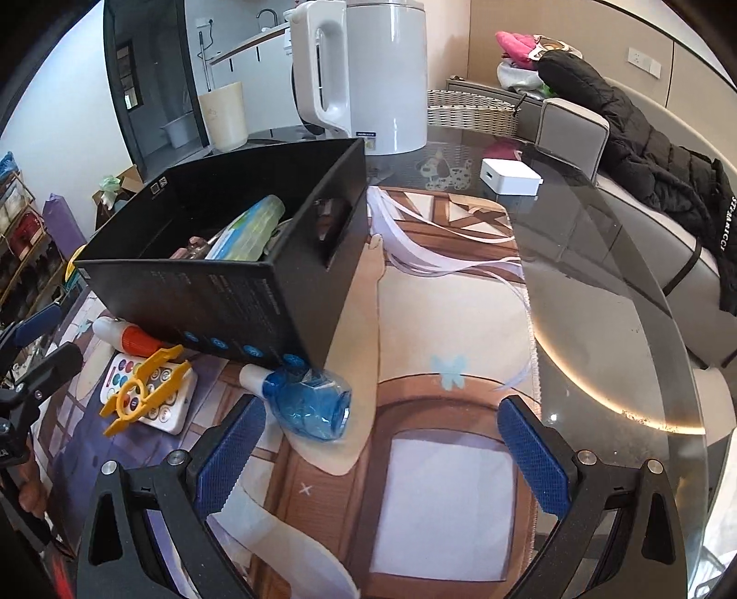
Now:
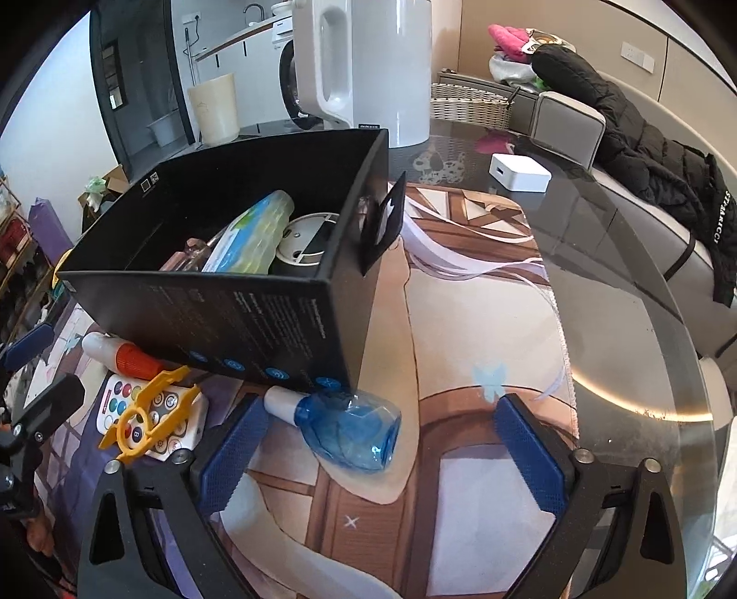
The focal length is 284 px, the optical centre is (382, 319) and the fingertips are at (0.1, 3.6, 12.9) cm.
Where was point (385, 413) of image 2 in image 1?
[336, 387]
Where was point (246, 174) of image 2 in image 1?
[244, 180]
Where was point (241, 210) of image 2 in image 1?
[238, 213]
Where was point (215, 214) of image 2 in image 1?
[217, 216]
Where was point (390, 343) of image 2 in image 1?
[357, 331]
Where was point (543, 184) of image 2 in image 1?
[533, 188]
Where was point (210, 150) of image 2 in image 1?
[212, 159]
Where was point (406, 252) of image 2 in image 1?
[384, 251]
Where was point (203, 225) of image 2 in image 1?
[206, 226]
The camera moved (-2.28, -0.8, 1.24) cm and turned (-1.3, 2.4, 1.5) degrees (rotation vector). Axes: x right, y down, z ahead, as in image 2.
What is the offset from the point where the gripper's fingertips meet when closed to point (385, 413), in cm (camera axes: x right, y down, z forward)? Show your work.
In image 1: (336, 387)
Lens distortion: small
With the camera's turn undone = (336, 387) rotated by (1.3, -2.4, -1.5) degrees = (326, 382)
Disparity in x = 326 - 385 = -59 px
Pixels from centre = 326 - 382 = -56 px
Depth = (focal length · move right - pixels from centre · move ahead) / disparity = (284 · (-2.28) - (-56) · 1.24) / (-59) = (-647.52 - (-69.44)) / (-59) = -578.08 / (-59) = 9.8 cm
Right of the camera ≈ 0.1 cm
Down from the camera ≈ 3.4 cm
From the fingertips = (right, down, depth) - fingertips = (0.1, 3.4, 9.8) - (0.1, 3.6, 12.9) = (0.0, -0.2, -3.1) cm
Is that point where the fingertips would close? maybe
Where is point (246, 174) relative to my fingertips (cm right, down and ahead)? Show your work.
In image 1: (244, 180)
Lens distortion: too large to triangulate
Depth by eye ≈ 15.0 cm
Right of the camera ≈ -8.8 cm
Down from the camera ≈ -9.4 cm
From the fingertips = (right, down, depth) - fingertips = (-8.8, -9.4, 15.0) - (0.1, 3.6, 12.9) = (-8.9, -13.0, 2.1) cm
Is that point where the fingertips would close? no
